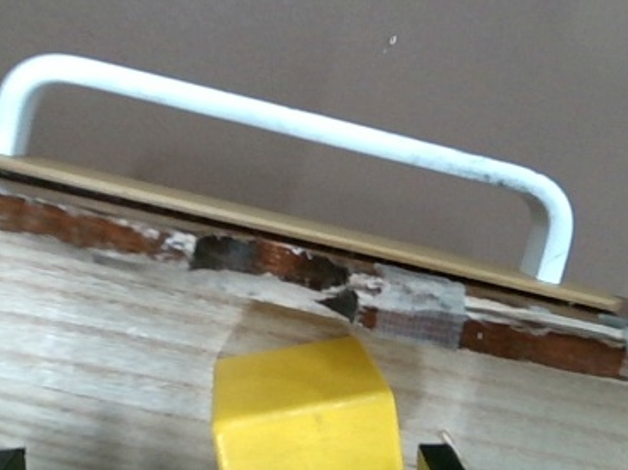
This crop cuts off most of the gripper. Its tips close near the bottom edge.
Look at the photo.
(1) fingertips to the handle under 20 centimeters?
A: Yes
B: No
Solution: A: Yes
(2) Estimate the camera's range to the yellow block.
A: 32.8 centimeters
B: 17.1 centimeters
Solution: B: 17.1 centimeters
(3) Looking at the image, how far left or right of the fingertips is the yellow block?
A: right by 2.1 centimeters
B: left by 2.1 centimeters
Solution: A: right by 2.1 centimeters
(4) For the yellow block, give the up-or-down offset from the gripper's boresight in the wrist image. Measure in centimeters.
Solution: Up by 0.2 centimeters.
